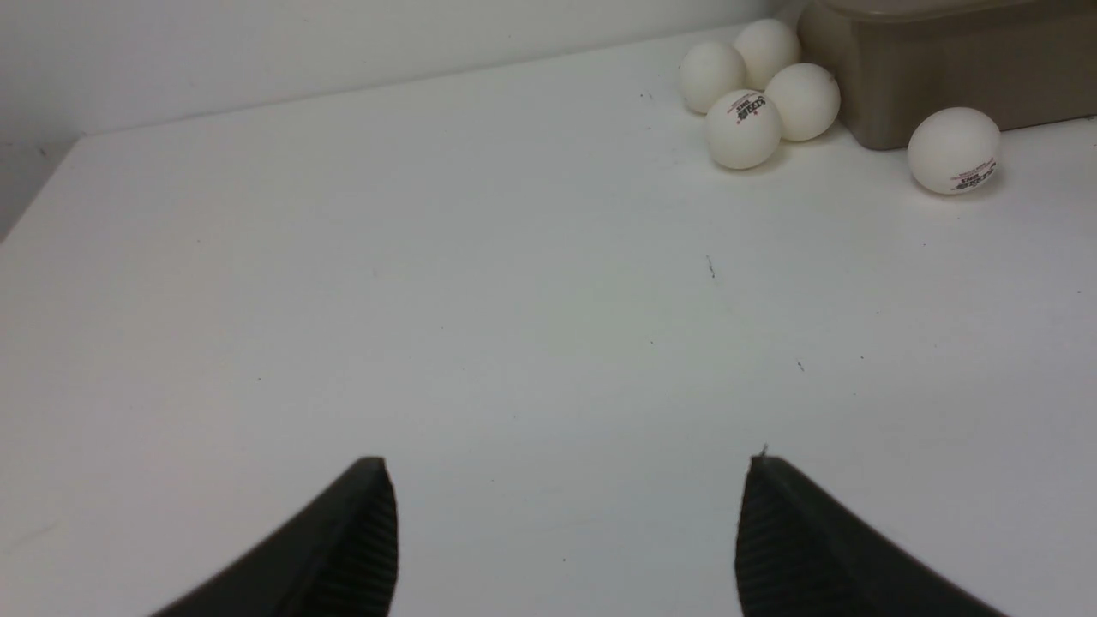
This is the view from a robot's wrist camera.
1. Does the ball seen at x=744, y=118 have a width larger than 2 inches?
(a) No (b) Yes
a
